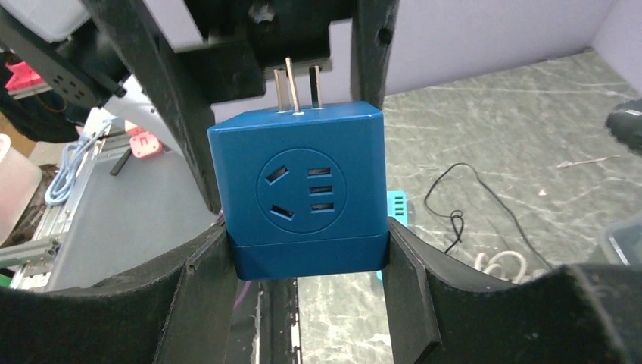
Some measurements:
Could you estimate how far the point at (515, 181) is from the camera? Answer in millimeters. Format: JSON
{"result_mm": 575}

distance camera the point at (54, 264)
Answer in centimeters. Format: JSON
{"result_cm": 66.5}

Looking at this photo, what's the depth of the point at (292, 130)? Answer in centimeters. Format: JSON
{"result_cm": 10.9}

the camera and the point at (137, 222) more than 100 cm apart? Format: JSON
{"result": false}

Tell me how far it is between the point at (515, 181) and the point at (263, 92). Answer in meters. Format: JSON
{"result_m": 0.524}

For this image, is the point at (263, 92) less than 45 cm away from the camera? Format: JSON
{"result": true}

